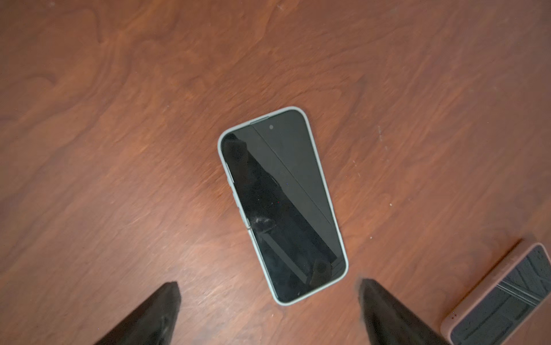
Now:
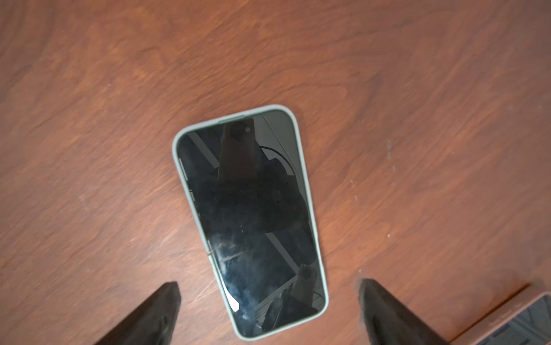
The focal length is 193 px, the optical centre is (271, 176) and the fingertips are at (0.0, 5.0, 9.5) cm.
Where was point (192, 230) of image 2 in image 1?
[232, 213]
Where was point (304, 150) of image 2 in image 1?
[314, 139]
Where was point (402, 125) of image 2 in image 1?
[387, 113]
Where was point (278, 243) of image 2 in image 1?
[302, 216]
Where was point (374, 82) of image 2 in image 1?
[361, 83]
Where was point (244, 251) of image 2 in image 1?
[276, 224]
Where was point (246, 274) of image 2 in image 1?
[280, 245]
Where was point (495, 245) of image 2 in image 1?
[483, 206]
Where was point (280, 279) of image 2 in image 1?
[306, 246]
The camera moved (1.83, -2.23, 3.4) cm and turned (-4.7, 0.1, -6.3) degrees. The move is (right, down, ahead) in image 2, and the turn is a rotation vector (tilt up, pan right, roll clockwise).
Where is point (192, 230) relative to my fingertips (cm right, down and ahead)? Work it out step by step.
Same point in image 1: (232, 213)
Lens distortion: small
Corrected for the turn = (232, 213) rotated by (4.7, -0.1, 6.3) degrees = (229, 192)
Parallax in y = 192 − 230 = -38 px
Pixels from centre = 192 − 176 = 16 px
Depth = (focal length × move down − pixels from centre × move ahead) / parallax = (193 × (-2.23) − 16 × 3.4) / (-38) = (-430.39 − 54.4) / (-38) = -484.79 / (-38) = 12.8 cm
Right of the camera ≈ -5.2 cm
Down from the camera ≈ 3.3 cm
From the fingertips = (right, down, depth) − fingertips = (-5.2, 3.3, 12.8) − (0.0, 5.0, 9.5) = (-5.2, -1.7, 3.3) cm
Would the fingertips close on that exact spot? no
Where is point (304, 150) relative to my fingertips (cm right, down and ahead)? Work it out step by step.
Same point in image 1: (314, 139)
Lens distortion: small, but non-square pixels can throw off triangulation
Depth by eye ≈ 13.4 cm
Right of the camera = (x − centre x) × depth / focal length = (304 − 271) × 13.4 / 193 = 2.3 cm
Down from the camera = (y − centre y) × depth / focal length = (150 − 176) × 13.4 / 193 = -1.8 cm
From the fingertips = (right, down, depth) − fingertips = (2.3, -1.8, 13.4) − (0.0, 5.0, 9.5) = (2.3, -6.8, 3.9) cm
Would the fingertips close on that exact spot? no
